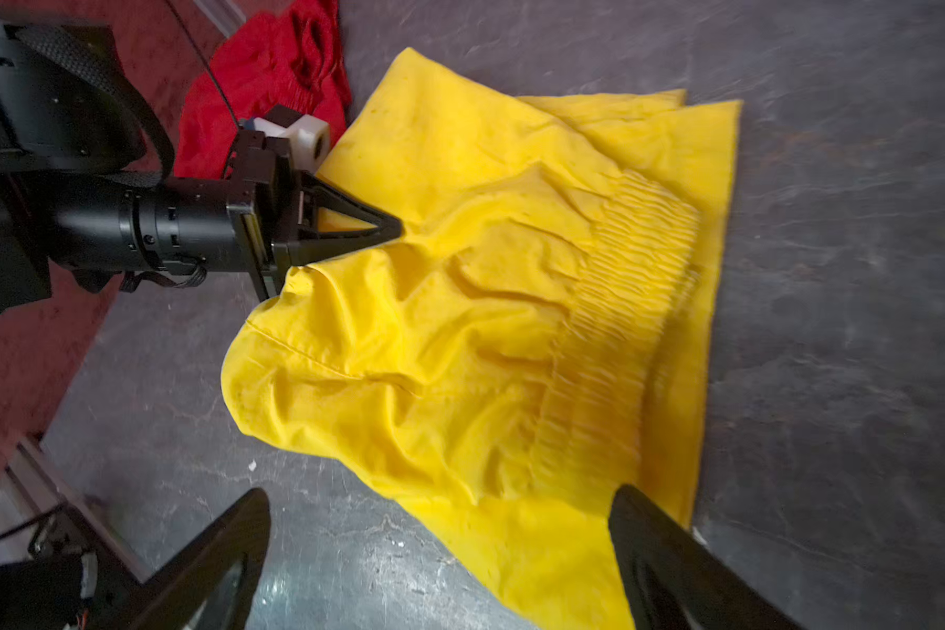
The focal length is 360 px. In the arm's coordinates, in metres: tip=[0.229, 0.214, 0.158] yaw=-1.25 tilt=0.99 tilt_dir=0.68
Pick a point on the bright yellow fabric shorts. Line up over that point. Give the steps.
Bright yellow fabric shorts: pixel (484, 357)
Going straight down, the gripper lands at: (522, 497)
Error right in the picture ≈ -0.012 m
Error up in the picture ≈ 0.064 m
Picture right, in the arm's axes = (cos(yaw), sin(yaw)) = (cos(-1.25), sin(-1.25)) = (0.315, -0.949)
Picture up, in the arm's axes = (-sin(yaw), cos(yaw)) = (0.949, 0.315)
Move = error right · picture right + error up · picture up = -0.012 · (0.315, -0.949) + 0.064 · (0.949, 0.315) = (0.057, 0.032) m
Target = tip + move = (0.229, 0.214) + (0.057, 0.032) = (0.286, 0.246) m
Distance to move = √(0.057² + 0.032²) = 0.065 m
Lined up to begin with (within 0.02 m)? 0.065 ≥ 0.02, so no
